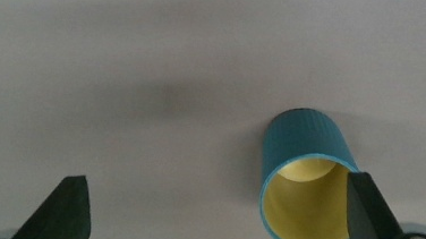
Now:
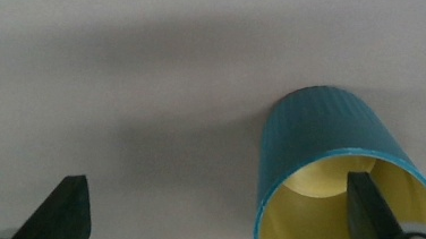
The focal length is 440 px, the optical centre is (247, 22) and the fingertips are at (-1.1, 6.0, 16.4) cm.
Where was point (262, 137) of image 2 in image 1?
[262, 141]
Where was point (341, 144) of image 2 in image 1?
[315, 150]
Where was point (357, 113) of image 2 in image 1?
[328, 129]
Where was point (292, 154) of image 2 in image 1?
[284, 154]
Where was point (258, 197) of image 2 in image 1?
[261, 179]
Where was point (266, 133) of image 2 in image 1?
[265, 138]
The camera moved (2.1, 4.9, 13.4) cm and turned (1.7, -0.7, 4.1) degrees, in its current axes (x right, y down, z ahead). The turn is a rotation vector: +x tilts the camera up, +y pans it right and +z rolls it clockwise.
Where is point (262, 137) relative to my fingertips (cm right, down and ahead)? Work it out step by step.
In image 1: (262, 141)
Lens distortion: small, but there's too little parallax to triangulate reliably
Depth ≈ 25.3 cm
Right of the camera = (x − centre x) × depth / focal length = (262 − 247) × 25.3 / 440 = 0.9 cm
Down from the camera = (y − centre y) × depth / focal length = (137 − 22) × 25.3 / 440 = 6.6 cm
From the fingertips = (right, down, depth) − fingertips = (0.9, 6.6, 25.3) − (-1.1, 6.0, 16.4) = (2.0, 0.6, 8.9) cm
Between the fingers? no
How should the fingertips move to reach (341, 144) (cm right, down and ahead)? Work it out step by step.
In image 1: (315, 150)
Lens distortion: small, but there's too little parallax to triangulate reliably
Depth ≈ 17.9 cm
Right of the camera = (x − centre x) × depth / focal length = (341 − 247) × 17.9 / 440 = 3.8 cm
Down from the camera = (y − centre y) × depth / focal length = (144 − 22) × 17.9 / 440 = 5.0 cm
From the fingertips = (right, down, depth) − fingertips = (3.8, 5.0, 17.9) − (-1.1, 6.0, 16.4) = (4.9, -1.0, 1.5) cm
Between the fingers? no
